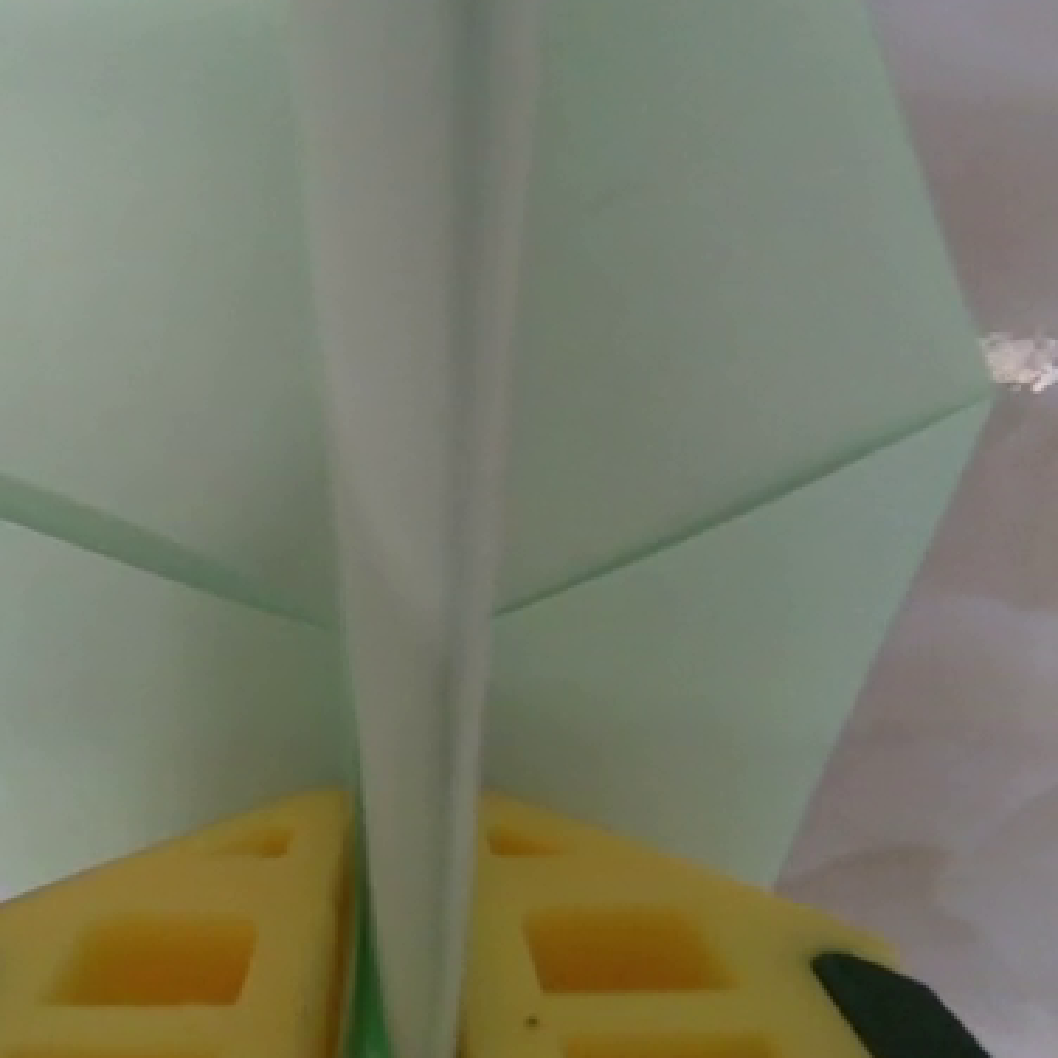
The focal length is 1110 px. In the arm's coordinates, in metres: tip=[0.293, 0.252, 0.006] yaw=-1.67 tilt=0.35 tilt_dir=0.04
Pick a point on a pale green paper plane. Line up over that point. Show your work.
Pale green paper plane: at (192, 296)
Going straight down, the gripper lands at: (396, 837)
Offset right in the picture ≈ -0.017 m
Offset up in the picture ≈ 0.046 m
Picture right, in the arm's axes = (cos(yaw), sin(yaw)) = (cos(-1.67), sin(-1.67)) = (-0.099, -0.995)
Picture up, in the arm's axes = (-sin(yaw), cos(yaw)) = (0.995, -0.099)
Move = offset right * picture right + offset up * picture up = -0.017 * (-0.099, -0.995) + 0.046 * (0.995, -0.099) = (0.047, 0.012) m
Target = tip + move = (0.293, 0.252) + (0.047, 0.012) = (0.340, 0.264) m
Distance to move = sqrt(0.047^2 + 0.012^2) = 0.049 m
Lined up to begin with (within 0.02 m)? 0.049 >= 0.02, so no
